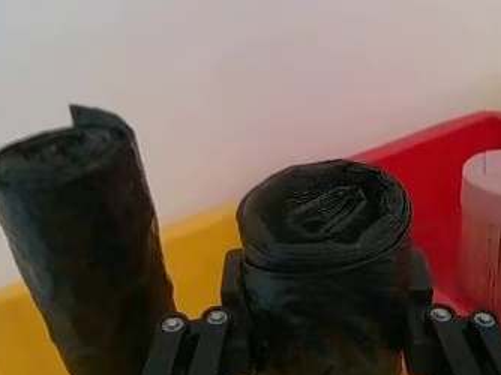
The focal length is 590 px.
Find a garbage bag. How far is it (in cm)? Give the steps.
Location: (69, 195)
Endpoints: (33, 298), (160, 247)
Size in the image = √((160 - 33)² + (298 - 247)²) = 137 px
Real size ≈ 4.4 cm
Distance = focal length · real size / size in the image = 590 · 4.4 / 137 = 18.9 cm
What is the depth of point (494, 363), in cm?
14.3
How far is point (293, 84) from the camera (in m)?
0.408
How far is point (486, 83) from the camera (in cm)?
51.3
